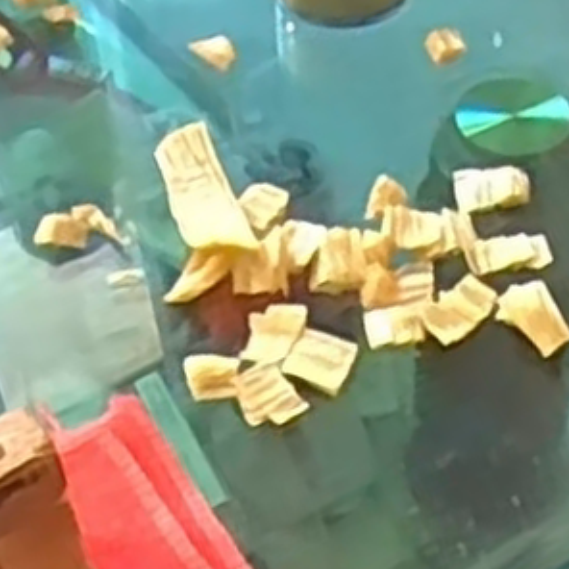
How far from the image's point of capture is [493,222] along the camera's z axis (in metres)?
0.537

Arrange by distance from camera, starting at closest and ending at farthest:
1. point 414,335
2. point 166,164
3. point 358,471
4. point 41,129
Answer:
point 414,335, point 166,164, point 358,471, point 41,129

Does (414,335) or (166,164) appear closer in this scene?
(414,335)

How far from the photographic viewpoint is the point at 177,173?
55.0 centimetres

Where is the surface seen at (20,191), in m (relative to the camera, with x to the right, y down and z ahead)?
(-0.191, -0.068, 0.947)

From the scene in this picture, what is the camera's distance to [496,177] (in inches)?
21.10

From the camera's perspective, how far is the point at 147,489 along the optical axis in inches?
17.32

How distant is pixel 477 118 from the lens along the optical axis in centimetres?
57.9

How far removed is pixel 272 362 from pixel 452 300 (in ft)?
0.242

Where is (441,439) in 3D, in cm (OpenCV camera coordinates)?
(9.2, 9.1, 75.8)

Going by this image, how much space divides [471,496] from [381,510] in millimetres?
55

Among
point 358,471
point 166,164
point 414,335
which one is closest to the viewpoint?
point 414,335

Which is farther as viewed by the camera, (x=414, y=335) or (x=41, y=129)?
(x=41, y=129)

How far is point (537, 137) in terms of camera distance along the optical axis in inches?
22.27

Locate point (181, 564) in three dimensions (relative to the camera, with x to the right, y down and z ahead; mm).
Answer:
(-33, 90, 423)

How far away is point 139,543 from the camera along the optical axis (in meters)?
0.428

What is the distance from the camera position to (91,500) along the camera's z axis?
43.7 centimetres

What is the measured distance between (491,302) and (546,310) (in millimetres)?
24

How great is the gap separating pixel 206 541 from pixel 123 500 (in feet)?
0.105

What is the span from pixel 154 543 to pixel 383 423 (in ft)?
1.129

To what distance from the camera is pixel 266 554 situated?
705 mm
